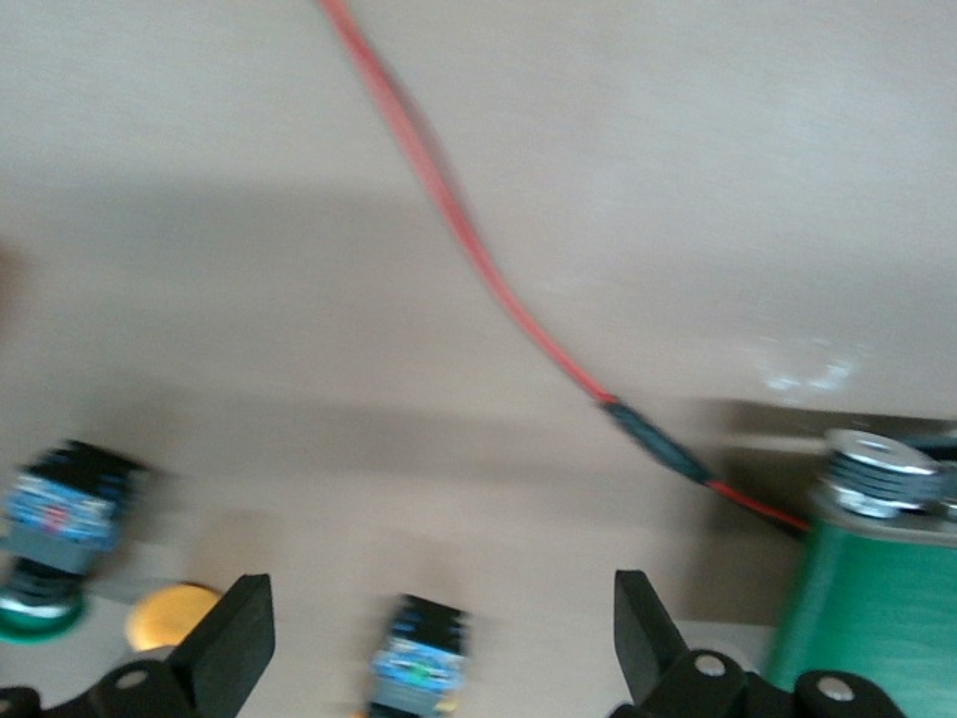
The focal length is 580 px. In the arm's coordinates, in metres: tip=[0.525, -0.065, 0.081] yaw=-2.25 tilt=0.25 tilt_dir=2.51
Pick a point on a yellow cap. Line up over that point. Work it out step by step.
Yellow cap: at (174, 614)
Spot straight below the gripper: (456, 439)
Error right in the picture: about -0.127 m
Error up in the picture: about -0.072 m
Picture right, in the arm's axes = (cos(yaw), sin(yaw)) = (cos(-2.25), sin(-2.25)) = (-0.628, -0.778)
Picture up, in the arm's axes = (-sin(yaw), cos(yaw)) = (0.778, -0.628)
Move = error right * picture right + error up * picture up = -0.127 * (-0.628, -0.778) + (-0.072) * (0.778, -0.628) = (0.024, 0.144) m
Goal = tip + move = (0.525, -0.065) + (0.024, 0.144) = (0.549, 0.079) m
Length of the move = sqrt(0.024^2 + 0.144^2) = 0.146 m
Lined up to begin with (within 0.02 m)? 0.146 >= 0.02, so no
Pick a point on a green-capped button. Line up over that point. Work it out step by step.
Green-capped button: at (60, 525)
Spot straight below the gripper: (456, 439)
Error right in the picture: about -0.159 m
Error up in the picture: about -0.021 m
Picture right, in the arm's axes = (cos(yaw), sin(yaw)) = (cos(-2.25), sin(-2.25)) = (-0.628, -0.778)
Picture up, in the arm's axes = (-sin(yaw), cos(yaw)) = (0.778, -0.628)
Move = error right * picture right + error up * picture up = -0.159 * (-0.628, -0.778) + (-0.021) * (0.778, -0.628) = (0.084, 0.137) m
Goal = tip + move = (0.525, -0.065) + (0.084, 0.137) = (0.609, 0.072) m
Length of the move = sqrt(0.084^2 + 0.137^2) = 0.161 m
Lined up to begin with (within 0.02 m)? 0.161 >= 0.02, so no
